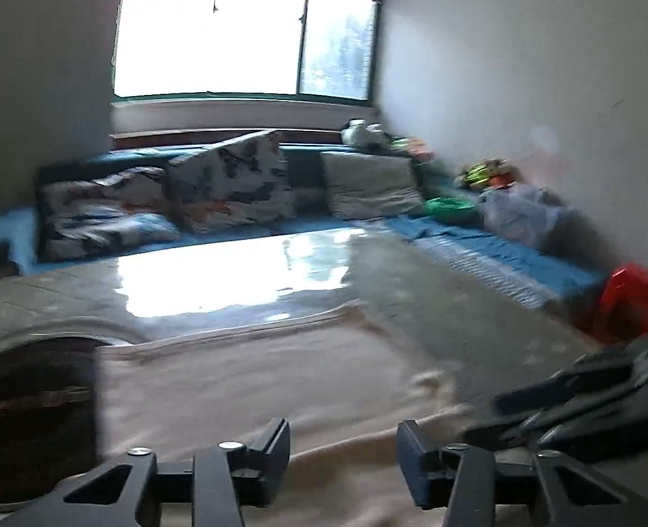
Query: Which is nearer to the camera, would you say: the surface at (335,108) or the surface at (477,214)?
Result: The surface at (477,214)
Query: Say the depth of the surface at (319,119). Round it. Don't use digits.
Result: Three hundred four centimetres
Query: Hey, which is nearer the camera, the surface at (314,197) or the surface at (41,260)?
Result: The surface at (41,260)
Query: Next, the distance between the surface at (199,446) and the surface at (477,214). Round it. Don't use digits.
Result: Two hundred twenty-one centimetres
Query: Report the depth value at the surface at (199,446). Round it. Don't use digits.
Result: Twenty-six centimetres
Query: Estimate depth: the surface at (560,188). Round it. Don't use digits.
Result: One hundred ninety-eight centimetres
